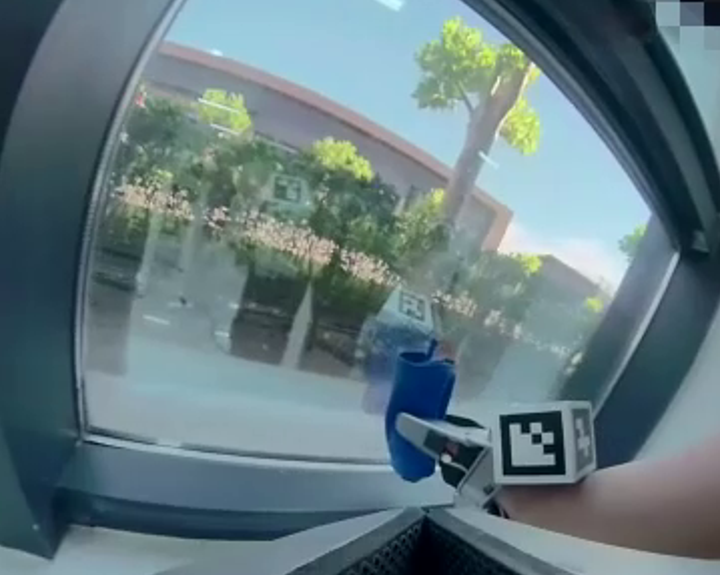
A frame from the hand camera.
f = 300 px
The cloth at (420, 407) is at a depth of 30.6 cm.
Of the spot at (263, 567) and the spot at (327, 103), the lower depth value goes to the spot at (263, 567).
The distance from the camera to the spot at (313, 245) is 33.5 cm.
